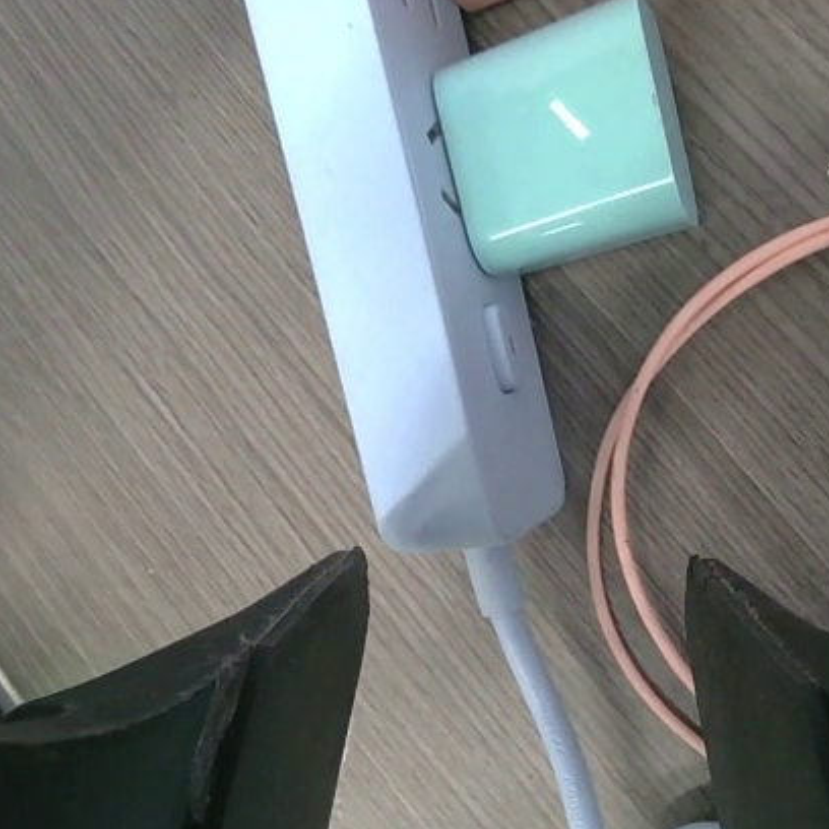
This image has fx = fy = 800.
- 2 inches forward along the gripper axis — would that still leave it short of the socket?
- no
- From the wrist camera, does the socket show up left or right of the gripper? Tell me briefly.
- I'd say left.
